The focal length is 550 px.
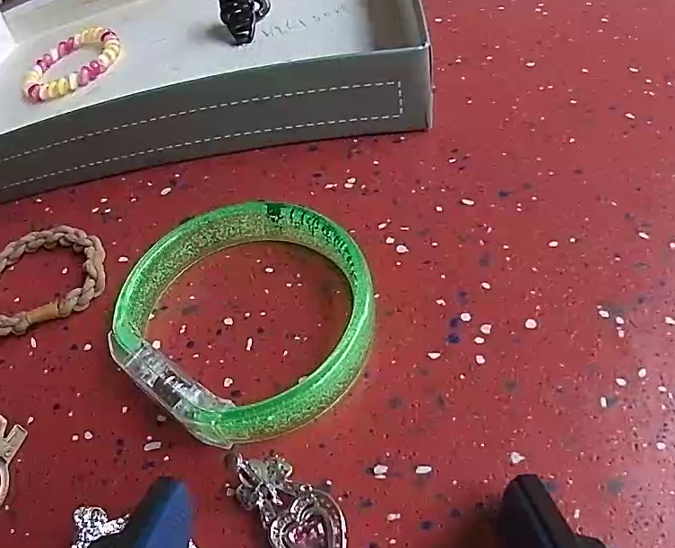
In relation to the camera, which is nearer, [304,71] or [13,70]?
[304,71]

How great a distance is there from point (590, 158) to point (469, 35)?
0.333 ft

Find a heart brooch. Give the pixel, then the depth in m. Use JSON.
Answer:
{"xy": [301, 523], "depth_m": 0.117}

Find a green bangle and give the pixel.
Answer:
[245, 321]

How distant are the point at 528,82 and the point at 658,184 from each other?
74 millimetres

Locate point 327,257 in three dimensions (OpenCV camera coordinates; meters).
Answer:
(-0.003, -0.005, 0.167)

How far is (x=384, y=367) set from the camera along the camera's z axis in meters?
0.14

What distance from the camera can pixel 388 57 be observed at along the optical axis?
0.18 meters

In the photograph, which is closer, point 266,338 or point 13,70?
point 266,338

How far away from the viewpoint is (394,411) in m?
0.14

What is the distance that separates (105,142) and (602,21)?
0.25 m

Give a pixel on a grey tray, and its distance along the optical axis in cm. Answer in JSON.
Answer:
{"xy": [144, 129], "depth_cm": 19.6}

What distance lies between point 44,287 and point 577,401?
0.588ft

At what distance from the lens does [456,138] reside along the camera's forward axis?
19.8 cm

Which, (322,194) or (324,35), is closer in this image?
(322,194)

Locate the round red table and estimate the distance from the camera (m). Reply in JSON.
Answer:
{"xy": [673, 272], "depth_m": 0.151}

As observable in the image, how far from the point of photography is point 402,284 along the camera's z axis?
6.31 inches

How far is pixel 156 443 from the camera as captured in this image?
0.14m

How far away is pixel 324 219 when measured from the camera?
0.521ft

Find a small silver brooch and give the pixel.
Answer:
(95, 527)

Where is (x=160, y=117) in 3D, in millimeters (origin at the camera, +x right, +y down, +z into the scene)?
(-65, -59, 193)

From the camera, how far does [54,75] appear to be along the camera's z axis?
0.29 m
